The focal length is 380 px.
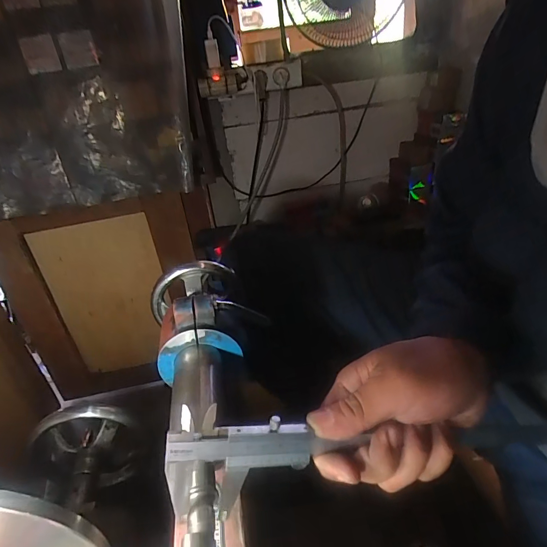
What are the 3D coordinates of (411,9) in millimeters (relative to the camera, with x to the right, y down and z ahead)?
(332, -636, 906)

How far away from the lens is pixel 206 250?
3.500 feet

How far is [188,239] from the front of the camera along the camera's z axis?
109.1cm

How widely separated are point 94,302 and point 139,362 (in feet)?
0.910

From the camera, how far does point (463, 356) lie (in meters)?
0.253

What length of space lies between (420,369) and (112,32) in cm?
81.2

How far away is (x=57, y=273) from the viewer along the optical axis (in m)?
1.074

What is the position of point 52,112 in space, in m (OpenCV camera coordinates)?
(-0.440, -0.322, 0.752)

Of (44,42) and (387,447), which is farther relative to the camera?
(44,42)

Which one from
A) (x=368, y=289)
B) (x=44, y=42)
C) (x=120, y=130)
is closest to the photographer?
(x=368, y=289)

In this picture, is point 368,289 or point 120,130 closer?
point 368,289

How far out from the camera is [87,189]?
83.6cm

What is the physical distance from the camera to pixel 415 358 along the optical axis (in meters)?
0.249

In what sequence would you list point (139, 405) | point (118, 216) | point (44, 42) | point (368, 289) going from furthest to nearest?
1. point (139, 405)
2. point (118, 216)
3. point (44, 42)
4. point (368, 289)

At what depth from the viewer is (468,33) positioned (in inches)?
33.69

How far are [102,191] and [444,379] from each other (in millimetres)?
823

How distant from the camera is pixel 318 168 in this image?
1.081 metres

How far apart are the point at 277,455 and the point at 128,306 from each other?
1.021m

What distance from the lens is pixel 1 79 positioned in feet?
2.292

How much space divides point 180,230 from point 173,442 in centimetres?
88.6

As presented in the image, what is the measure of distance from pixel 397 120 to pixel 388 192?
202mm

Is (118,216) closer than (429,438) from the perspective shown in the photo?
No

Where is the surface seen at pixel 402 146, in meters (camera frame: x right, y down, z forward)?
(0.358, -0.352, 1.046)
